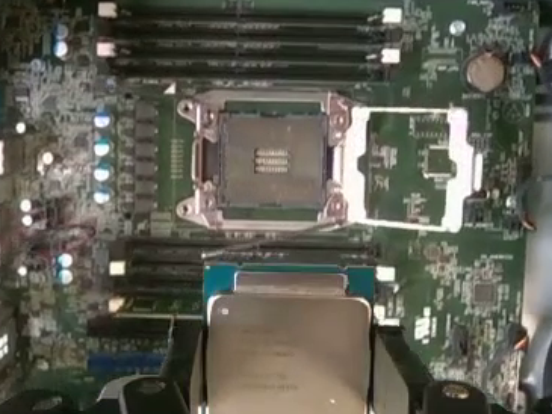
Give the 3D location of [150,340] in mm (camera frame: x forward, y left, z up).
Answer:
(340, 71, -75)

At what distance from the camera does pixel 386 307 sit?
0.337 metres

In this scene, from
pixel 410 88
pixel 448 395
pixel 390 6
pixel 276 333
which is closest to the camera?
pixel 448 395

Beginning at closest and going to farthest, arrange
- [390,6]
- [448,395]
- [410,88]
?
[448,395] → [390,6] → [410,88]

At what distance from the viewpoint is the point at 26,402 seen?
103 mm

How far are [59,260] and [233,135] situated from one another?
0.388 feet

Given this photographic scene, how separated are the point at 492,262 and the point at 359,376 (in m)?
0.211

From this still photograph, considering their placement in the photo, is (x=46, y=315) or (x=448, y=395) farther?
(x=46, y=315)

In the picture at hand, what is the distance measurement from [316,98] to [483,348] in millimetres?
172

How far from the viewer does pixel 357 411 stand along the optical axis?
16.3 cm

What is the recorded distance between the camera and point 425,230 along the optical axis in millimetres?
340

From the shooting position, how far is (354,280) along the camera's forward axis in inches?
6.59

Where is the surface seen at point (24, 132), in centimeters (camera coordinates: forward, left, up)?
(31.7, 13.8, 4.1)

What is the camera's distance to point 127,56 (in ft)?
1.021

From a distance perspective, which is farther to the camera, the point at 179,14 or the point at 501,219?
the point at 501,219

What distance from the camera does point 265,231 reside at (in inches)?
13.13

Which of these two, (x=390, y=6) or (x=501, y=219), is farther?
(x=501, y=219)

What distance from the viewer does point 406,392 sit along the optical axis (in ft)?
0.410

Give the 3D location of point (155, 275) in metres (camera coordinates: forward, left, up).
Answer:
(0.328, 0.067, -0.037)

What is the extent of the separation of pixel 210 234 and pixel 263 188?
3.9cm

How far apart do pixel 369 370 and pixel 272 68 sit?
0.199m

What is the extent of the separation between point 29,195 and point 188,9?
13.4 centimetres

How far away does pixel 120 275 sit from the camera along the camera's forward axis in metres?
0.321
